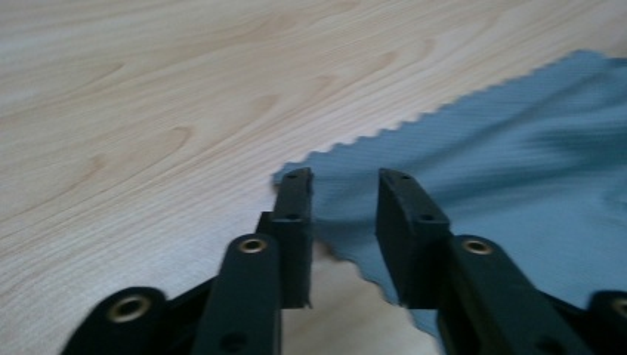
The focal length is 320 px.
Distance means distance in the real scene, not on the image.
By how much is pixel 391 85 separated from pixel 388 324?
134 millimetres

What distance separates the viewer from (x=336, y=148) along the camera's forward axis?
0.166 metres

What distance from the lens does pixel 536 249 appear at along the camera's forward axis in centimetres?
14.6

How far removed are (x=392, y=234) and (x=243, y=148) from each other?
3.87 inches

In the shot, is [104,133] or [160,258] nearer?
[160,258]

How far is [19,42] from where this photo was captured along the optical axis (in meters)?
0.187

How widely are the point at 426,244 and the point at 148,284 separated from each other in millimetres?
108

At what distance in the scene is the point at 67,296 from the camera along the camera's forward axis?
0.121 m

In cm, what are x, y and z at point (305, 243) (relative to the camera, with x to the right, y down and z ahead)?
(-0.2, 1.6, 7.7)

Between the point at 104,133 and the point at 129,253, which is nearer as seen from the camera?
the point at 129,253

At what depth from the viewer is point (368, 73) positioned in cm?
19.8

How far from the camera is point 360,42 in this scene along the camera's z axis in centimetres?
21.2

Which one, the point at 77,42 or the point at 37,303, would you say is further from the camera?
the point at 77,42

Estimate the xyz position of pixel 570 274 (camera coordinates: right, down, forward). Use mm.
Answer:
(113, 43, 141)

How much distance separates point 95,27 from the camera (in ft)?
0.653

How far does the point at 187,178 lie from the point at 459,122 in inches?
5.86

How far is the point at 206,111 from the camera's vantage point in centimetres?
17.2

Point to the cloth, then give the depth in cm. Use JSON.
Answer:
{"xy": [518, 148], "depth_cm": 17.2}
